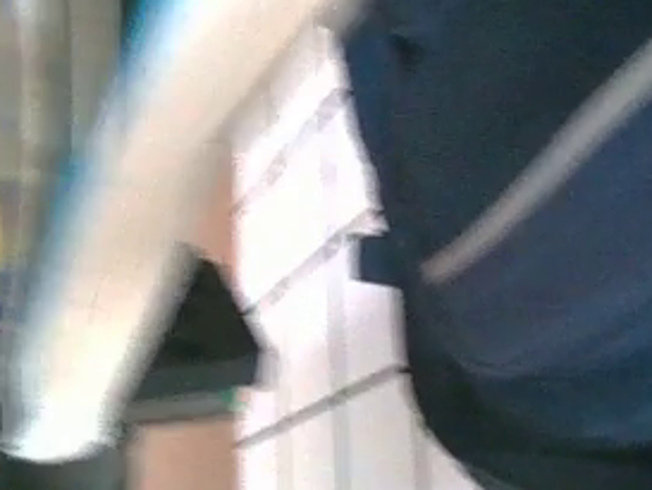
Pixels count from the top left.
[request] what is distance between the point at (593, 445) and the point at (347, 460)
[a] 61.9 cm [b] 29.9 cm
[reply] b
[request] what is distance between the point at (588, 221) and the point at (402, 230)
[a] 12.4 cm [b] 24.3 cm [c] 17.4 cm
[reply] a
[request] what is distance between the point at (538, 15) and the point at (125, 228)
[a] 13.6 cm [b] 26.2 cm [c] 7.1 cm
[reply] b
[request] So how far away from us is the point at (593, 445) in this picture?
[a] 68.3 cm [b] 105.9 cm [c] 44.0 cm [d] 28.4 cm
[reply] d
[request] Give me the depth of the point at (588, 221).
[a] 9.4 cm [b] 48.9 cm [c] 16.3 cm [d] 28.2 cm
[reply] d
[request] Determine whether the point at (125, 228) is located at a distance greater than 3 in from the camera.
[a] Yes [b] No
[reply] a
